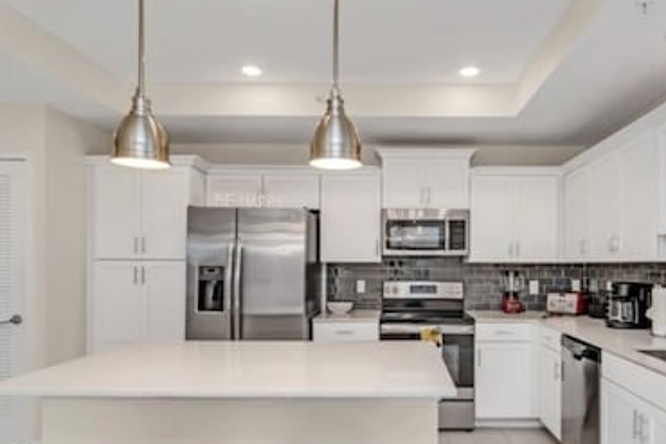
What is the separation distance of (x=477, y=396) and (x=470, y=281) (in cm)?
111

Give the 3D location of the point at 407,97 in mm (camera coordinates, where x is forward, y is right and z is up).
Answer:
(3797, 573, 899)

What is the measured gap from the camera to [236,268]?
12.8 ft

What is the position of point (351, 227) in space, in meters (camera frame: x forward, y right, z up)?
(4.41, 0.19, -0.06)

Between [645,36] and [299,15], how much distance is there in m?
1.75

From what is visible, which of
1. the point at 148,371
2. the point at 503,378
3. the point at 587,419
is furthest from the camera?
the point at 503,378

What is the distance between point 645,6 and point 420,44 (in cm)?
129

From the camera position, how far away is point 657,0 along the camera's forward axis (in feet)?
6.70

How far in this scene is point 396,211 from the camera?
4.28 metres

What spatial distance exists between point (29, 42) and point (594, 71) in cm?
320

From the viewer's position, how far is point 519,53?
3131mm

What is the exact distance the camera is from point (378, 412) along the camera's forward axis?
1.95 metres

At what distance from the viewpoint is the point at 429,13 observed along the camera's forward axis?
2.75m

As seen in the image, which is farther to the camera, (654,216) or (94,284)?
(94,284)

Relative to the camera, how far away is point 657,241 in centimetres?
269

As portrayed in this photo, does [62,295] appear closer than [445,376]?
No

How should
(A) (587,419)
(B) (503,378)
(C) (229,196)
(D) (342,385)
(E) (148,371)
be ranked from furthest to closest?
1. (C) (229,196)
2. (B) (503,378)
3. (A) (587,419)
4. (E) (148,371)
5. (D) (342,385)

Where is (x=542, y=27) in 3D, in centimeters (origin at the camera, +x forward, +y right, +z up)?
(279, 117, 107)

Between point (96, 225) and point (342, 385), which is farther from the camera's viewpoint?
point (96, 225)

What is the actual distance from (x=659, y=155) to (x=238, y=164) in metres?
3.36

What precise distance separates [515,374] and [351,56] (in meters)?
2.66

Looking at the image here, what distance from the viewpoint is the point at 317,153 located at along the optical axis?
204 cm

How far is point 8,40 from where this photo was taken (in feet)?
10.1
